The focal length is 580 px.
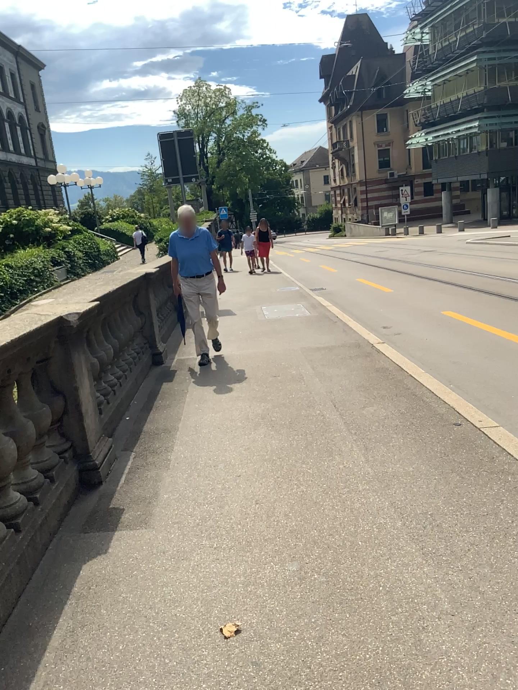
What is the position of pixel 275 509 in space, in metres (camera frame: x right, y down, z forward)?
(0.09, 0.89, 2.96)

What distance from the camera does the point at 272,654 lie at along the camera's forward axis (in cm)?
196

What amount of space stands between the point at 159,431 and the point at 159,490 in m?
0.98

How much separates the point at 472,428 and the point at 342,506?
4.20ft

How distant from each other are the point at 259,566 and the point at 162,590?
420mm

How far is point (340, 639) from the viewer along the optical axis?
6.61 ft

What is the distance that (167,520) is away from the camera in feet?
9.59

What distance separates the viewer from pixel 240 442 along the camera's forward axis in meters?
3.90

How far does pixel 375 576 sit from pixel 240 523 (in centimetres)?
76

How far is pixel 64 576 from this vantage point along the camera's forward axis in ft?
8.16

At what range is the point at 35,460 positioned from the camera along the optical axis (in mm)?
2885

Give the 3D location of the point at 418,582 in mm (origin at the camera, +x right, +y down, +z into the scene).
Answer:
(636, 972, 2285)

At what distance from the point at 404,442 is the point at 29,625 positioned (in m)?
2.38

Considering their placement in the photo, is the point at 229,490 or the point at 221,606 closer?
the point at 221,606

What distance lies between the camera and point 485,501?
2.84 m

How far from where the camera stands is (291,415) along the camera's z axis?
4.35 m

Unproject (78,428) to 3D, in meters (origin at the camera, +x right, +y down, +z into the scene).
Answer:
(-1.08, 0.55, 3.46)

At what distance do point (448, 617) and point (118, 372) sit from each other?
11.4 feet

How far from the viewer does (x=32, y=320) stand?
2873 mm
